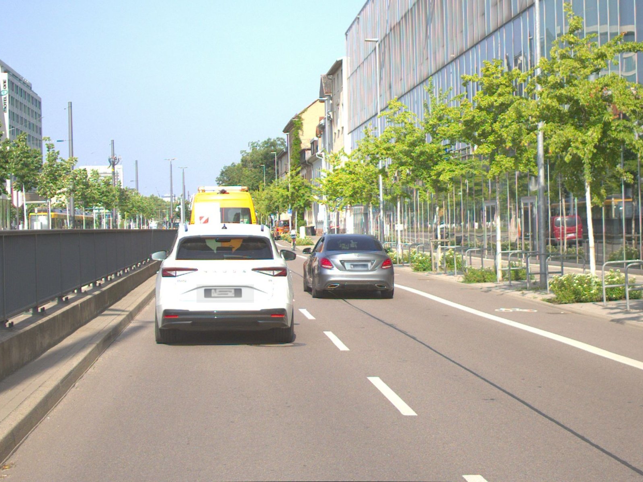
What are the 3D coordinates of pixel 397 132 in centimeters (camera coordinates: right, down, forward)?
(324, -457, 5852)

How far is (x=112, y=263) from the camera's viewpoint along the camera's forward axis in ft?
82.9

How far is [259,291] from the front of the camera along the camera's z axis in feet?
56.1

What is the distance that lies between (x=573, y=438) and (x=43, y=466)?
13.7 feet

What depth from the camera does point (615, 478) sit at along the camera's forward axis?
9.17 metres

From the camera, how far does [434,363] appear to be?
55.2 ft

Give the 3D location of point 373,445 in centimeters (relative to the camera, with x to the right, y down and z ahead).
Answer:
(40, 156, 1060)

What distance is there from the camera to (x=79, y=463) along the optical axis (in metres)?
9.69

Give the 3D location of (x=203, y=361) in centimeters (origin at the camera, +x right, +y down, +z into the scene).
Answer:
(-146, 149, 1708)

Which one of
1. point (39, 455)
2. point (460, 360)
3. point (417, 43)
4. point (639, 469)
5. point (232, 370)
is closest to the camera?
point (639, 469)

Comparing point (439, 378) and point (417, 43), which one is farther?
point (417, 43)

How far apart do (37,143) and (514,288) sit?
36.8 metres

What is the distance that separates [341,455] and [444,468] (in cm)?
83

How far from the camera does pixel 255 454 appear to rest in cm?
1012

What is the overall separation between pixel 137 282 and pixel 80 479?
2092 centimetres

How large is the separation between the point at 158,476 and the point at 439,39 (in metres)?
64.6

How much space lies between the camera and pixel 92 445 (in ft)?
34.4

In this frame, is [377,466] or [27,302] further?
[27,302]

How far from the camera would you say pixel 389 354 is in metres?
18.1

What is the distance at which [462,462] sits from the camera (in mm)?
9791

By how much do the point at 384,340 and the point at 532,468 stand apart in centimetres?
1070

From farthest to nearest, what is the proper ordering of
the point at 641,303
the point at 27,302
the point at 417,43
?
the point at 417,43 > the point at 641,303 > the point at 27,302
